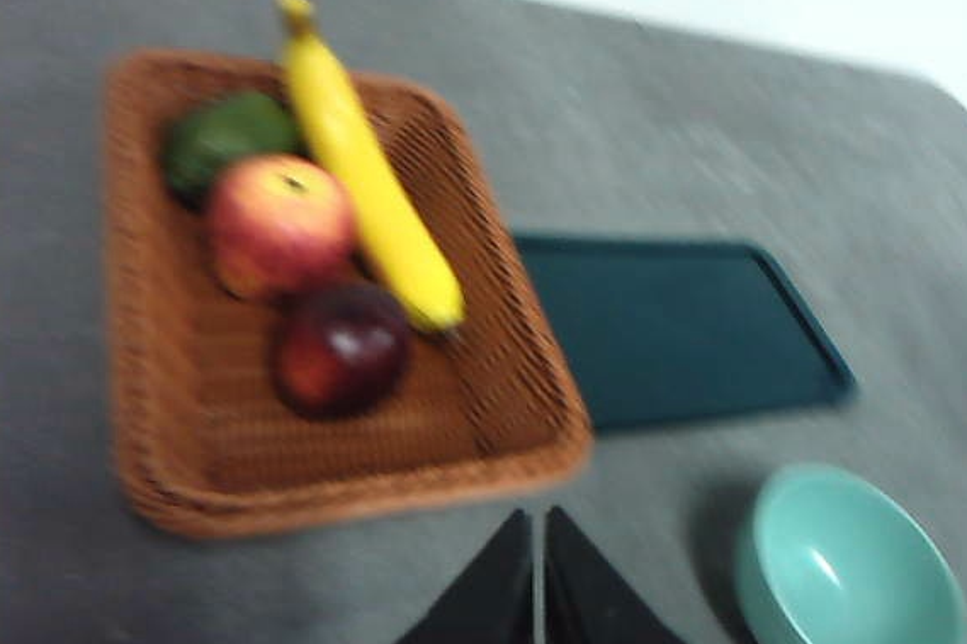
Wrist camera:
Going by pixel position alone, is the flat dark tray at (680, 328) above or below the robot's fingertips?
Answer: In the camera image, the flat dark tray at (680, 328) is above the robot's fingertips.
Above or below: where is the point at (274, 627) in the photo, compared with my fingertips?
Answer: The point at (274, 627) appears below the fingertips in the photo.
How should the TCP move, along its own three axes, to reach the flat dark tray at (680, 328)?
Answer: The TCP reaches the flat dark tray at (680, 328) after a tool-frame translation of 9.7 cm to the right, 10.5 cm down and 40.0 cm forward.
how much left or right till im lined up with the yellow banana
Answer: That's 9.6 cm to the left.
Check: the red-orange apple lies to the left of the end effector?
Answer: Yes.
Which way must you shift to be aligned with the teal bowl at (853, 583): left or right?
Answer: I'm going with right.
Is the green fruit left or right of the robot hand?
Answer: Pretty sure it's left.
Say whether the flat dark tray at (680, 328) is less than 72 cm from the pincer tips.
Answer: Yes.
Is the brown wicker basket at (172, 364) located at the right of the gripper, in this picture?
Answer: No.
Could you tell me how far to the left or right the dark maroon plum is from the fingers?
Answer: Roughly 8.7 cm to the left.
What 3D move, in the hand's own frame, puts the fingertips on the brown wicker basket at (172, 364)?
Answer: You'd move 15.9 cm to the left, 5.3 cm down and 20.5 cm forward.
